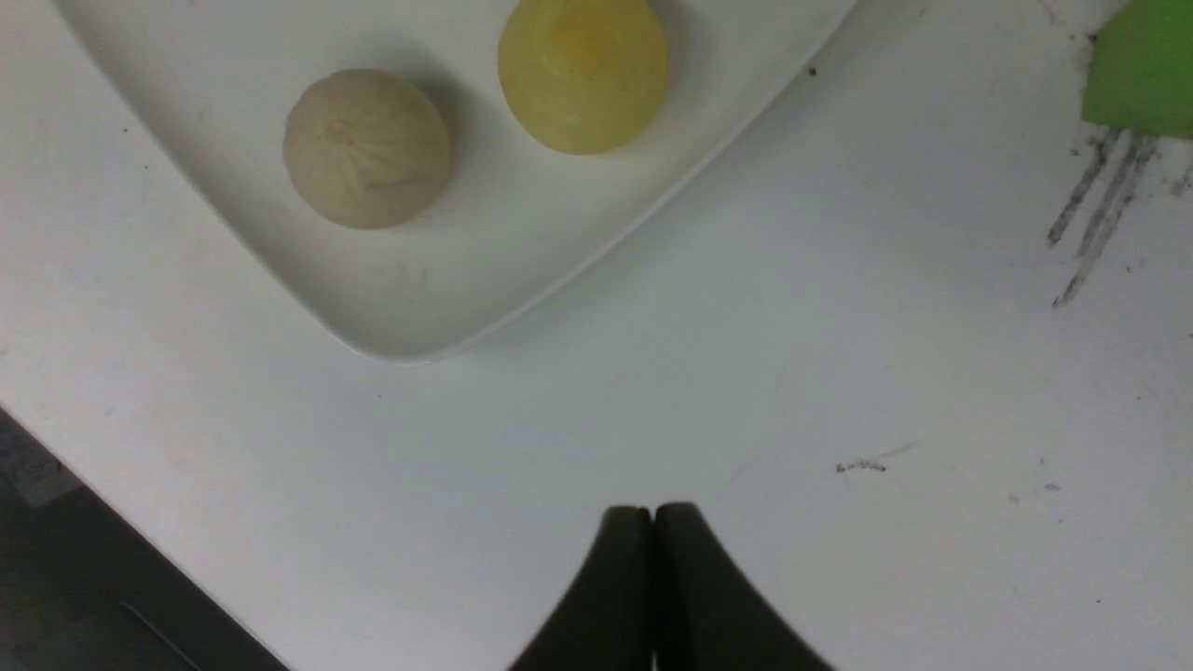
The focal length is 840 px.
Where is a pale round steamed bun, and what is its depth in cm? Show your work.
Position in the image: (366, 150)
Endpoints: (283, 149), (449, 149)
Apparent size = 449 − 283 = 166 px
Real size ≈ 5.1 cm
Depth = focal length × real size ÷ apparent size = 840 × 5.1 ÷ 166 = 25.8 cm
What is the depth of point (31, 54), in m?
0.300
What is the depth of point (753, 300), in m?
0.277
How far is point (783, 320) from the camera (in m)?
0.275
